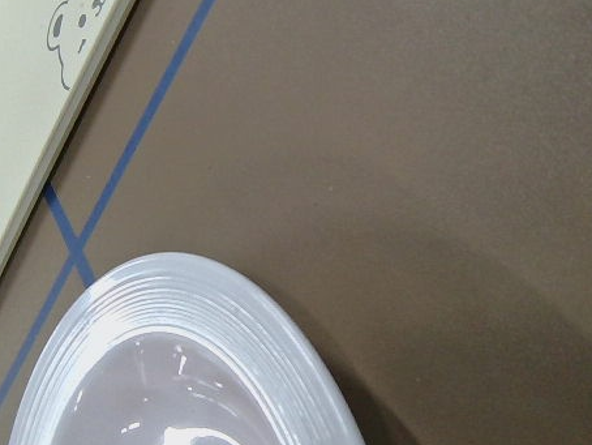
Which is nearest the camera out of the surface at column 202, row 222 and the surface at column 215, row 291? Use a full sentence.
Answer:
Of the surface at column 202, row 222 and the surface at column 215, row 291, nearest the camera position is the surface at column 215, row 291.
